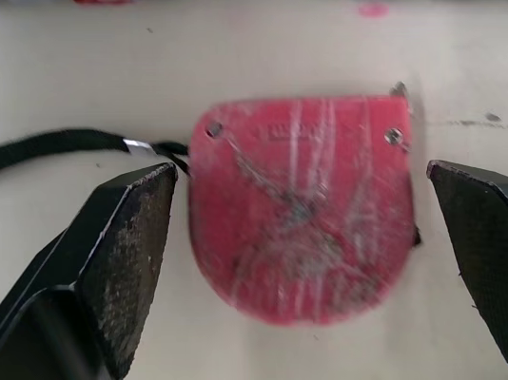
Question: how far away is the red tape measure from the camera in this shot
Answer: 0.089m

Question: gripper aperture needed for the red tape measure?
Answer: 0.055m

